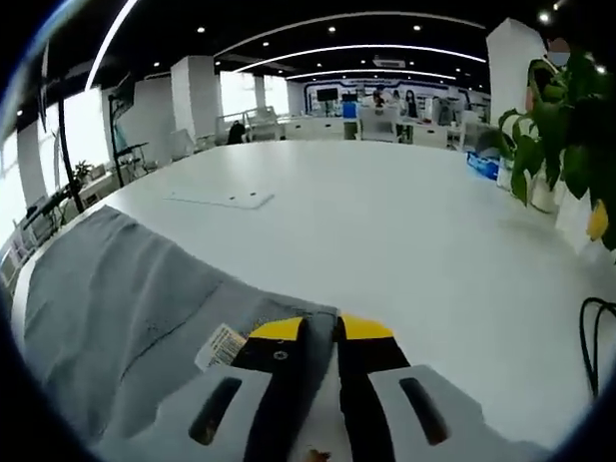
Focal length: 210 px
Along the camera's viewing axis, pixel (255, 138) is 2.639 meters out.
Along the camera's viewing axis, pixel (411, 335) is 0.109 meters out.
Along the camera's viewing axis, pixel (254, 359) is 0.069 meters out.
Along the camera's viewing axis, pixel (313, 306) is 0.131 meters out.
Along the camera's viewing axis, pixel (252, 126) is 2.572 meters out.
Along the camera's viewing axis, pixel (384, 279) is 0.154 meters out.
